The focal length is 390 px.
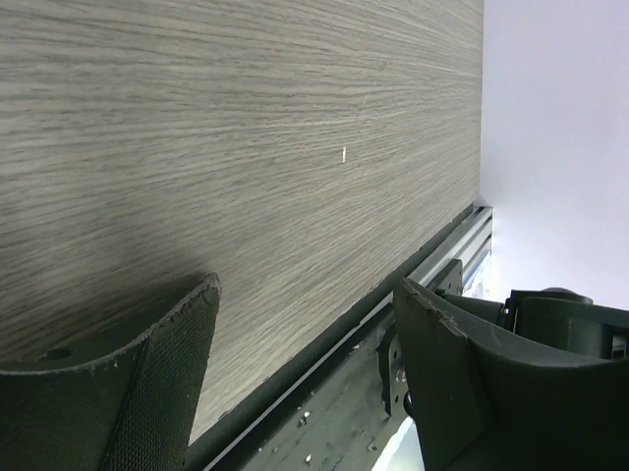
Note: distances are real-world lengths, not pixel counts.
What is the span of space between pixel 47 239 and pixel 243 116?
0.085m

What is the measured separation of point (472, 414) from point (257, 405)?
0.433 ft

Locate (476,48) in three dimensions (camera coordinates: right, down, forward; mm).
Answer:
(187, -220, 445)

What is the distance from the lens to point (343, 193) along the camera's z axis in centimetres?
22.6

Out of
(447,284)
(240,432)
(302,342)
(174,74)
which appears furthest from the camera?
(447,284)

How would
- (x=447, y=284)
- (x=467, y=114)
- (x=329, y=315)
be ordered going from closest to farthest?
(x=329, y=315) → (x=447, y=284) → (x=467, y=114)

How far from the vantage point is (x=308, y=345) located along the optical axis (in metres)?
0.218

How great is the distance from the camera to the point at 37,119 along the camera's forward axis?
98 millimetres

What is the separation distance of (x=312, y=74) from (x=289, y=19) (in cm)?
2.7

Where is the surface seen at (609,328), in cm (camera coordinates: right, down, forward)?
(19.5, 6.0, 25.2)

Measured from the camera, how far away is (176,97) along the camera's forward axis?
0.130 m

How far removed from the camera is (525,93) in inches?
20.88

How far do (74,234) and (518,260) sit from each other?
0.631 meters

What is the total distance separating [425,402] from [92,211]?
4.36 inches

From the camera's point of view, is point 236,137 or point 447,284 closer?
point 236,137

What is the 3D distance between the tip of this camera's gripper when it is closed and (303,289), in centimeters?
5.3

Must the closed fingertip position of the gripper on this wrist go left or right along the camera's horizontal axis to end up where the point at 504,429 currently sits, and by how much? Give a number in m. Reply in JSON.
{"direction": "right", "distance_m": 0.037}

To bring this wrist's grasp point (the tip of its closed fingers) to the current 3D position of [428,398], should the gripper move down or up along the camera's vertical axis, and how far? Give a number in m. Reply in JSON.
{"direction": "down", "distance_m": 0.027}

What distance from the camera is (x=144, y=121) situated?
4.78 inches

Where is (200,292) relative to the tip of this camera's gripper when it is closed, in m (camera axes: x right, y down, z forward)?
(-0.035, 0.000, -0.022)

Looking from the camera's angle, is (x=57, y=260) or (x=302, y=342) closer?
(x=57, y=260)

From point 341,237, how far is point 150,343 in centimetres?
15.3

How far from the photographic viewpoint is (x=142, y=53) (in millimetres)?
119

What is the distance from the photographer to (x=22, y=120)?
95 millimetres

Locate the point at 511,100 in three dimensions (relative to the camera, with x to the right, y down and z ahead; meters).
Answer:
(0.278, -0.195, 0.542)

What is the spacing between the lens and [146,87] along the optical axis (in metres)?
0.121

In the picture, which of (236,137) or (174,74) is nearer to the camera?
(174,74)
